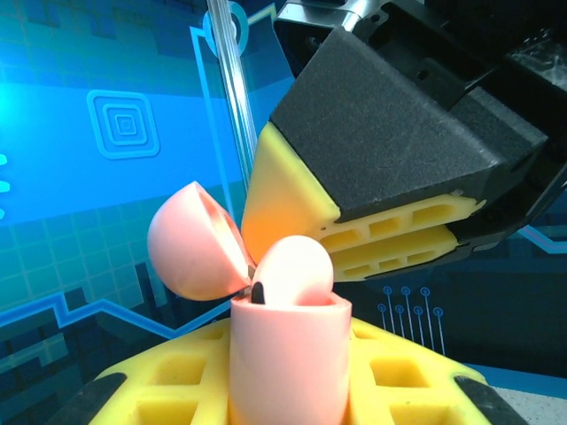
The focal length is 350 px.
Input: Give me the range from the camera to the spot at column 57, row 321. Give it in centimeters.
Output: The depth of the spot at column 57, row 321 is 48.4 cm.
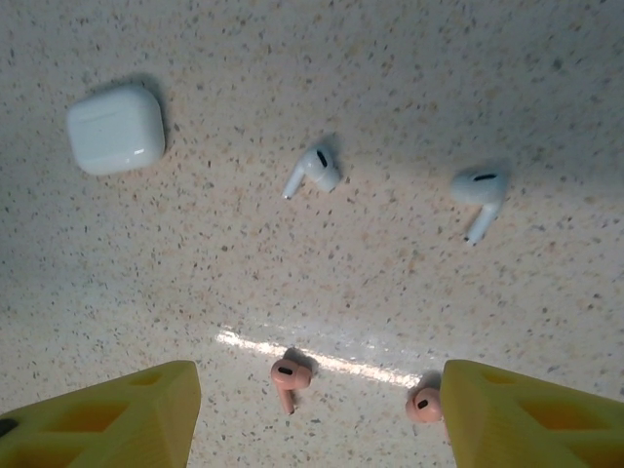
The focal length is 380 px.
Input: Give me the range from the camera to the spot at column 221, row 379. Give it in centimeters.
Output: The depth of the spot at column 221, row 379 is 23.1 cm.
